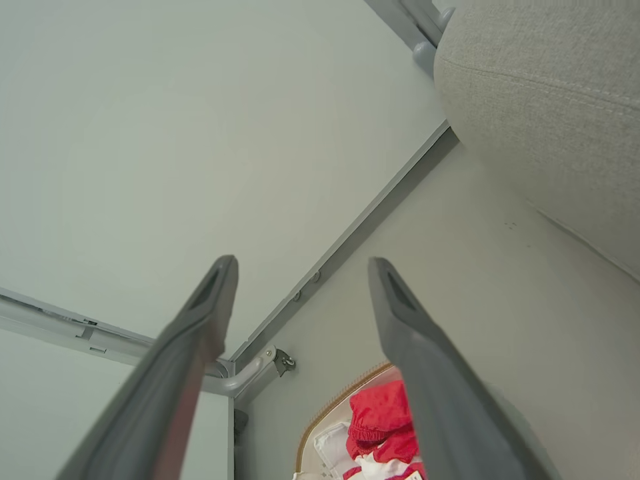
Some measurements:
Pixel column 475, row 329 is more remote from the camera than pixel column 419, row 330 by 46.6cm.
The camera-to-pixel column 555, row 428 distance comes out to 41.4cm.
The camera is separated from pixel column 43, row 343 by 65.5cm.
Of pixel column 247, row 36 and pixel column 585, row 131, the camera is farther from pixel column 247, row 36.
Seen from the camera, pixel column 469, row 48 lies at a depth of 33.0cm.
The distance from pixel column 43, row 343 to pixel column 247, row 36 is 76.5cm.
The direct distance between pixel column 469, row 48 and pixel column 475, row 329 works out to 41.1cm.
